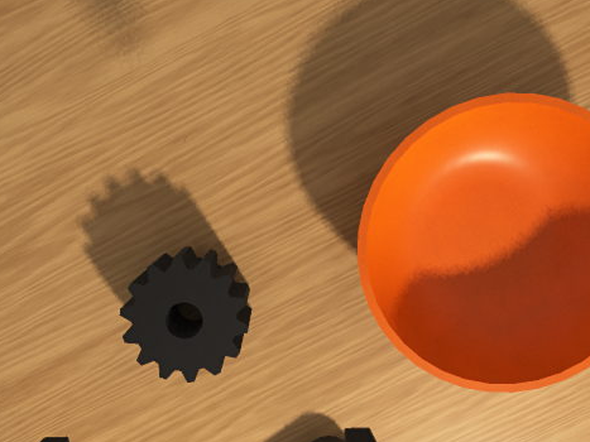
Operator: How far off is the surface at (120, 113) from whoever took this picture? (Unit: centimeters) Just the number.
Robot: 20.2
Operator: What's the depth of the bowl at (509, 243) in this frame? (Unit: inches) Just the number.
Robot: 8.2
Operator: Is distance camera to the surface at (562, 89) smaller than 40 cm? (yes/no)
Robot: Yes.
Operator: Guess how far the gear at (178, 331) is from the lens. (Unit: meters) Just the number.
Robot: 0.197
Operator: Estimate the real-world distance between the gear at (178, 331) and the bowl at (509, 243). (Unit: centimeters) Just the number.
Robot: 12.8
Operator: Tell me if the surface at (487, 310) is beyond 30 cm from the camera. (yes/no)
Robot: No.
